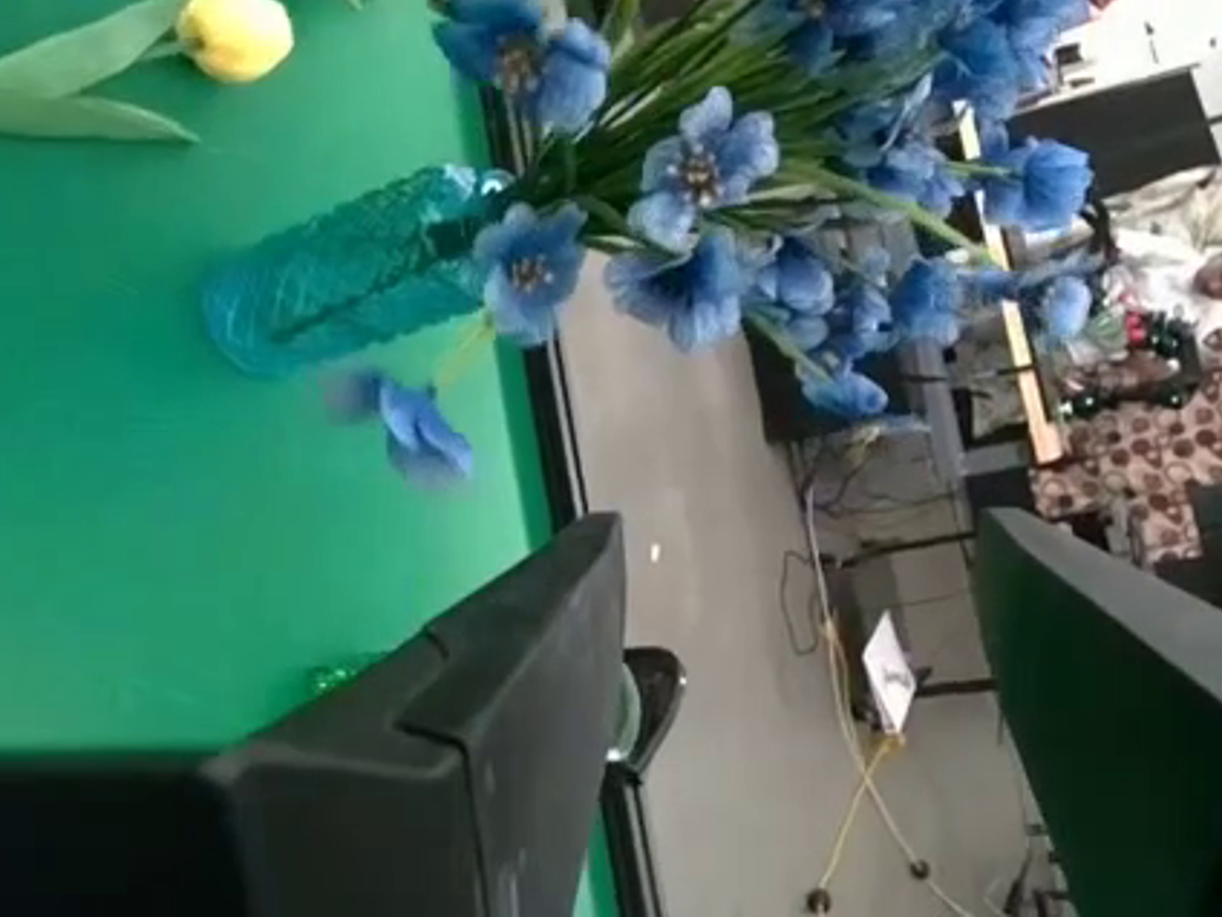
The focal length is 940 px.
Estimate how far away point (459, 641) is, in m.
0.072
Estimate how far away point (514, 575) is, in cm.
8.5
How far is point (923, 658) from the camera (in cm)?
343.2
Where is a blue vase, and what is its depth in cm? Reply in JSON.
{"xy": [358, 278], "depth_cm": 34.9}
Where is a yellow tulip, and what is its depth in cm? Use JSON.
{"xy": [229, 24], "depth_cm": 36.6}
